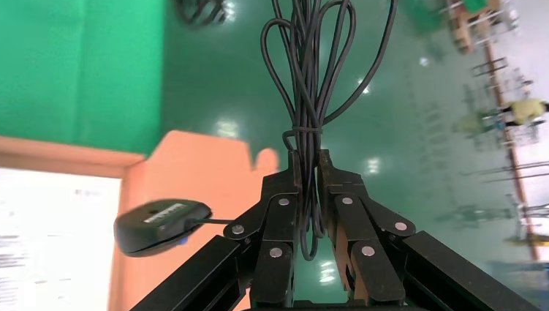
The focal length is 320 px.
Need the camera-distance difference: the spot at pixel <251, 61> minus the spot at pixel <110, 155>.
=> 10.9 inches.
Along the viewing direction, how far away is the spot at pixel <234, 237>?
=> 3.9 inches.
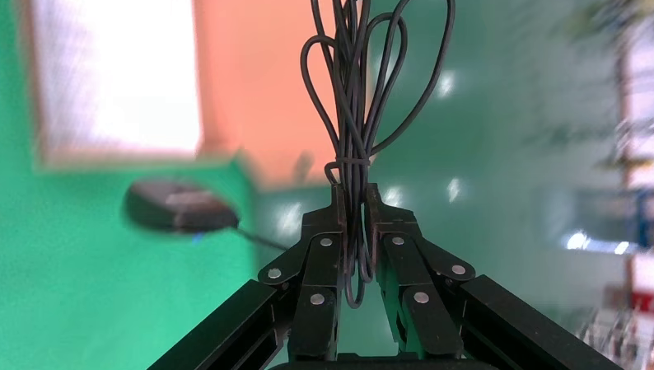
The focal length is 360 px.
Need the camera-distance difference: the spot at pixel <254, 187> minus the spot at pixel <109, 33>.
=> 4.6 inches.
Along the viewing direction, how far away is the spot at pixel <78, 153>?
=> 13.8 inches.
